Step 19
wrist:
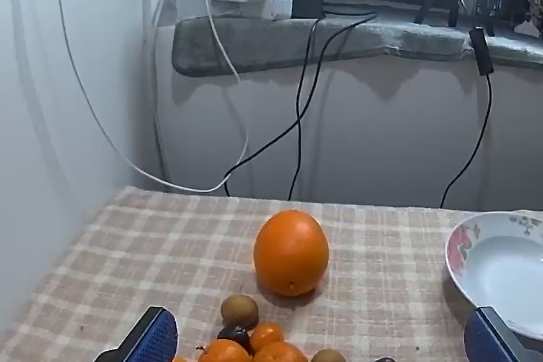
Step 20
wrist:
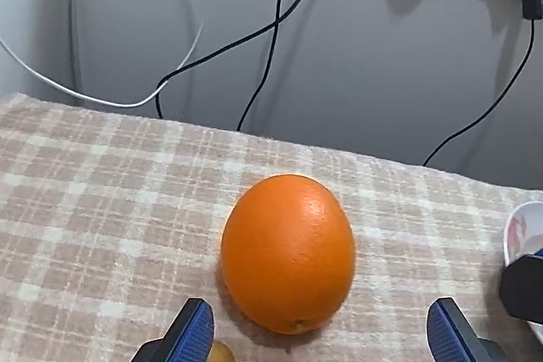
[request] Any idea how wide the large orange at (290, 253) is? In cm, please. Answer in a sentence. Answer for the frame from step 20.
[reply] Edge to edge, the large orange at (290, 253) spans 6.2 centimeters.
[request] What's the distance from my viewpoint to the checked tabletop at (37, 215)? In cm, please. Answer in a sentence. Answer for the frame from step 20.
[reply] The estimated depth of the checked tabletop at (37, 215) from the camera is 17.8 centimeters.
